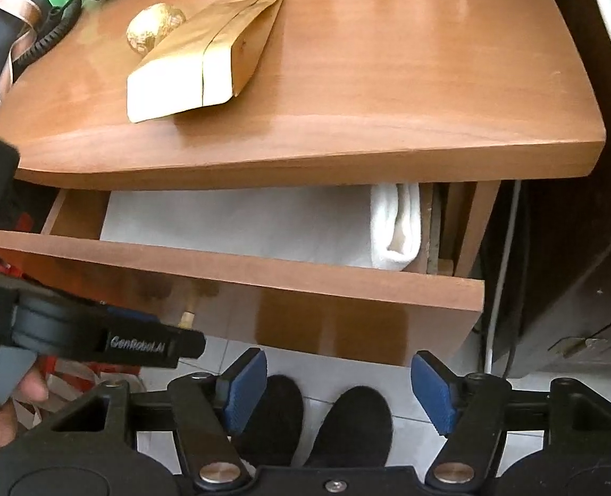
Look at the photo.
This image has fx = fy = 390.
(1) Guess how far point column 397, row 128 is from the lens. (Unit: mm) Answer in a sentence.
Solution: Seen from the camera, point column 397, row 128 lies at a depth of 169 mm.
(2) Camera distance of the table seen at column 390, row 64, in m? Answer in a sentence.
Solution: The depth of the table seen at column 390, row 64 is 0.186 m.
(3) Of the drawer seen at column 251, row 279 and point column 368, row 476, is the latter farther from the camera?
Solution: no
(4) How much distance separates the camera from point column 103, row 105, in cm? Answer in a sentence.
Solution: Looking through the camera, point column 103, row 105 is about 22.9 cm away.
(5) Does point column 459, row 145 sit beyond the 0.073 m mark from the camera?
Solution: yes
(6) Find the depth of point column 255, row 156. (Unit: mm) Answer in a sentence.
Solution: Seen from the camera, point column 255, row 156 lies at a depth of 180 mm.
